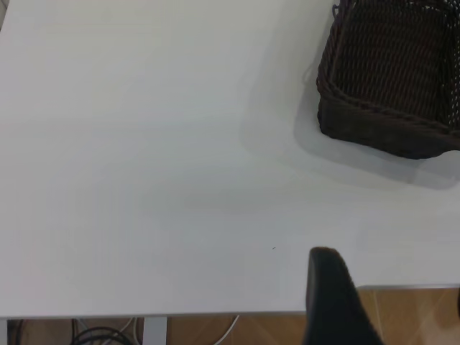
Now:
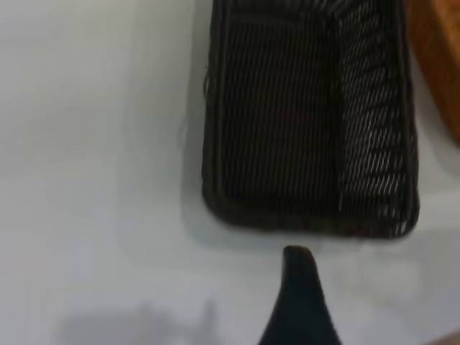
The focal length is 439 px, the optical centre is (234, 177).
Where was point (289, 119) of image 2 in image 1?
[400, 76]
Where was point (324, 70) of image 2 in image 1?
[439, 48]
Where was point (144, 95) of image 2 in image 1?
[283, 43]
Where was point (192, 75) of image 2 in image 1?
[323, 36]
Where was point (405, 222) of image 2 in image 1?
out of view
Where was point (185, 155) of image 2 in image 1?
[305, 90]
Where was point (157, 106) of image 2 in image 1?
[291, 53]
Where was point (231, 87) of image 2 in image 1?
[354, 45]
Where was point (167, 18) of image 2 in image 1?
out of view
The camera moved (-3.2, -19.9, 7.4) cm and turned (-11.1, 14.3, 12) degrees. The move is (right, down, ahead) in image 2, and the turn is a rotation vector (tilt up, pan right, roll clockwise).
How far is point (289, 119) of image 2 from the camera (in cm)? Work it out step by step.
Match in image 1: (400, 76)
Lens distortion: small
Without the rotation = (400, 76) rotated by (11.1, -14.3, -12) degrees = (258, -33)
Parallax in y = -33 - 119 = -152 px
Pixels from centre = -33 - 177 = -210 px
Depth = (focal length × move down - pixels from centre × move ahead) / parallax = (439 × (-19.9) - (-210) × 7.4) / (-152) = (-8736.1 - (-1554)) / (-152) = -7182.1 / (-152) = 47.3 cm
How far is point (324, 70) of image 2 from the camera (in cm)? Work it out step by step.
Match in image 1: (439, 48)
Lens distortion: small
Without the rotation = (439, 48) rotated by (11.1, -14.3, -12) degrees = (290, -67)
Parallax in y = -67 - 70 = -137 px
Pixels from centre = -67 - 177 = -244 px
Depth = (focal length × move down - pixels from centre × move ahead) / parallax = (439 × (-19.9) - (-244) × 7.4) / (-137) = (-8736.1 - (-1805.6)) / (-137) = -6930.5 / (-137) = 50.6 cm
